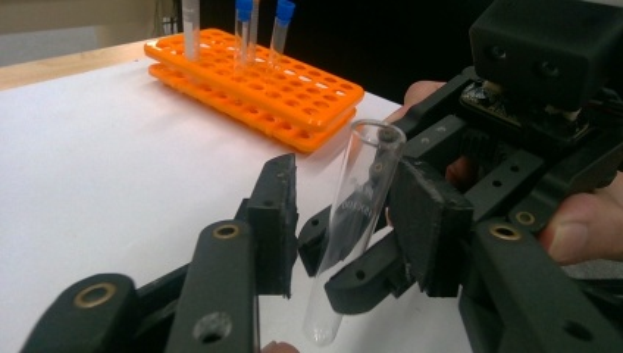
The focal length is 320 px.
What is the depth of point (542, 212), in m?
0.104
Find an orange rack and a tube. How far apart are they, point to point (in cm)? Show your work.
Orange rack: pixel (293, 100), depth ≈ 32.8 cm
Tube: pixel (372, 153), depth ≈ 8.8 cm
Gap across the image ≈ 8.0 cm
Depth gap = 32.8 - 8.8 = 24.0 cm
Distance = sqrt(gap across the image^2 + depth gap^2) = sqrt(8.0^2 + 24.0^2) = 25.3 cm
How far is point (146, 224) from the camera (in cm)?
23.5
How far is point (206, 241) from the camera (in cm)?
7.0
